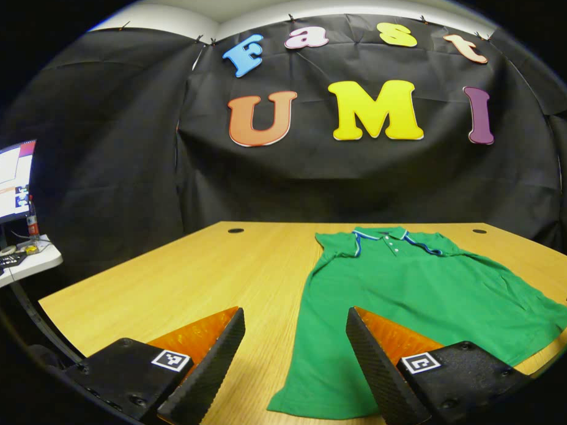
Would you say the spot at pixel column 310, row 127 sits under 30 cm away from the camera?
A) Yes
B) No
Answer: B)
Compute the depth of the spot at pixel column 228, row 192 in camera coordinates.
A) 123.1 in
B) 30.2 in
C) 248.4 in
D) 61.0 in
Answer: B)
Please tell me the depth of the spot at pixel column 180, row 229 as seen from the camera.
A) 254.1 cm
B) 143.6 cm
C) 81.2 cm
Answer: C)
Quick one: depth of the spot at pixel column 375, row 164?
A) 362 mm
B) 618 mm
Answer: B)
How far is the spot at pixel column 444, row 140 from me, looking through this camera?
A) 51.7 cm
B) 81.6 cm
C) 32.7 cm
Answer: A)
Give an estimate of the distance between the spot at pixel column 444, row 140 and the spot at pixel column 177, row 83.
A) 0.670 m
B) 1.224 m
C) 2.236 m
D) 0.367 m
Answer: B)
